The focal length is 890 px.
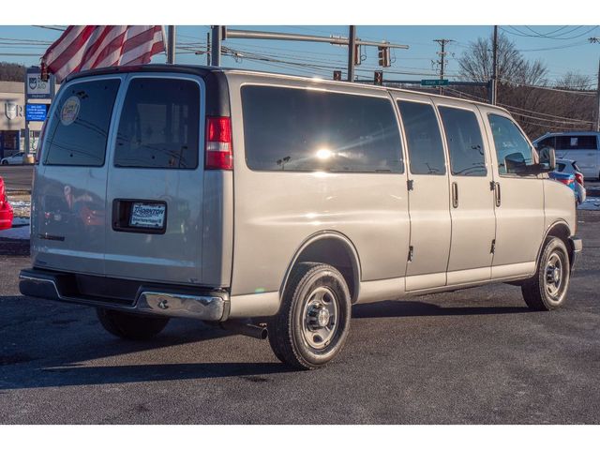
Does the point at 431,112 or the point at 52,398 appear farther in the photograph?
the point at 431,112

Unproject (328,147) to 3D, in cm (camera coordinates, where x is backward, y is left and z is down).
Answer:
(-677, -22, -59)

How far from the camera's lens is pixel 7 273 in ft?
36.8

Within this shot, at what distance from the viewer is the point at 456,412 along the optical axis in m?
5.50

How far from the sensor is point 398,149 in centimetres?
749

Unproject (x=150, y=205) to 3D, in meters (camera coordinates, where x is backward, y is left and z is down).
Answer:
(-6.16, 1.03, -0.13)

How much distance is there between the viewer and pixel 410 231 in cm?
756

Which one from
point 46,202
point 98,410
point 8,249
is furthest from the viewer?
point 8,249

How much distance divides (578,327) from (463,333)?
1.20 m

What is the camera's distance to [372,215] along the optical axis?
7.14 m

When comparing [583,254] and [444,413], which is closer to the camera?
[444,413]

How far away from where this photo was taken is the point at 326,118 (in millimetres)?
6828

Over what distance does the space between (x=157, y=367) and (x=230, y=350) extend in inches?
31.5

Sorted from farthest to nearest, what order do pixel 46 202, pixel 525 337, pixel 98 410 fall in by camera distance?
1. pixel 525 337
2. pixel 46 202
3. pixel 98 410

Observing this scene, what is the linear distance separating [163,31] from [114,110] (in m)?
11.0

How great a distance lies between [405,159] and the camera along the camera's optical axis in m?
7.55

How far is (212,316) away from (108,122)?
5.50 feet

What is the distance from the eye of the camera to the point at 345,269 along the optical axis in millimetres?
7148

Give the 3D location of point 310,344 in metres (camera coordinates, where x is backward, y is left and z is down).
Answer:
(-6.62, -0.08, 0.89)

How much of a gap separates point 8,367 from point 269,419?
232cm

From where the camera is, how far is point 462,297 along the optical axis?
1037cm

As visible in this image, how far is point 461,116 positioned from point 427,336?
2100 mm
